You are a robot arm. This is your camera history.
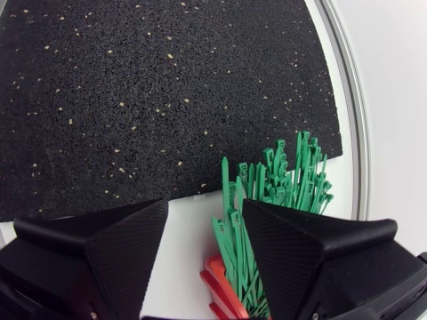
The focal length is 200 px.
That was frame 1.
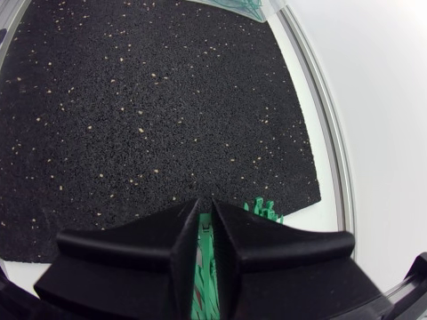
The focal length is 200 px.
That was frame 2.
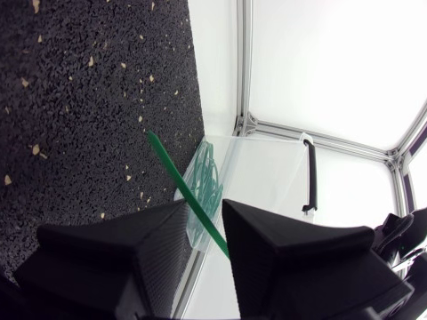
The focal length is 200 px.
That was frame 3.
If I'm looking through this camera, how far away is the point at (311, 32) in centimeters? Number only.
44.9
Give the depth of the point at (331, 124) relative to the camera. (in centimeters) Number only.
69.0
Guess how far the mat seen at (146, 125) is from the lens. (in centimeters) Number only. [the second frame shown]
26.3
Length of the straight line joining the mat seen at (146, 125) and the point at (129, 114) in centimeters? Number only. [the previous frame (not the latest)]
2.9
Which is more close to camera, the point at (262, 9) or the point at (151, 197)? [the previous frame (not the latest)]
point at (151, 197)
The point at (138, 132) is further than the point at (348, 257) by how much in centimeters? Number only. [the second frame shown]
21.7
